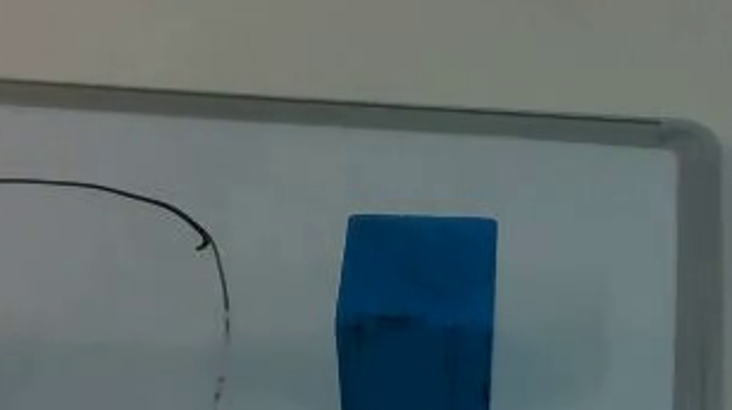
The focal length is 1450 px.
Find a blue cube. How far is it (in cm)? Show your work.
Position in the image: (416, 280)
Edge pixels: (336, 318), (491, 325)
Size in pixels = sqrt((491 - 336)**2 + (325 - 318)**2) = 155 px
Physical size ~ 4.8 cm
Distance from the camera = focal length * physical size / size in pixels = 1450 * 4.8 / 155 = 44.9 cm
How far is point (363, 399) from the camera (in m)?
0.476
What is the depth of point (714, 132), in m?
0.585
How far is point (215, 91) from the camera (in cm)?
60.3
